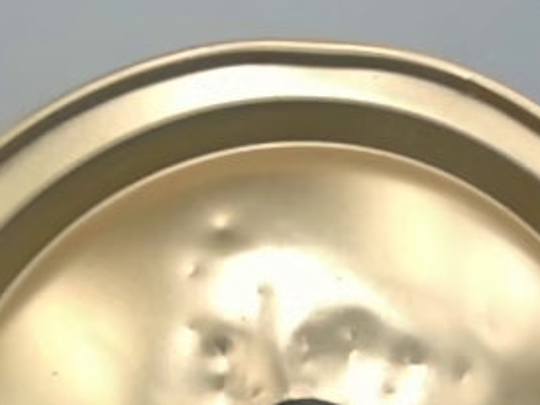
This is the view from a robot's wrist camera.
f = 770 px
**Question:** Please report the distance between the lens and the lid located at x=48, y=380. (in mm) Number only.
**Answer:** 146

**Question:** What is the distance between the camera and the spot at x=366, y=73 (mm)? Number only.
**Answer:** 151

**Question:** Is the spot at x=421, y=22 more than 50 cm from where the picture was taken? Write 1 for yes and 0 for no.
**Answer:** 0

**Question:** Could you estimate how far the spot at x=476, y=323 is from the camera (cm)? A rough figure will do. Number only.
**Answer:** 14

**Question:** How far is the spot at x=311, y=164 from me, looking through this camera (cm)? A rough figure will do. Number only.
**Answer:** 16

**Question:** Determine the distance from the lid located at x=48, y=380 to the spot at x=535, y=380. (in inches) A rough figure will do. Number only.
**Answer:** 4

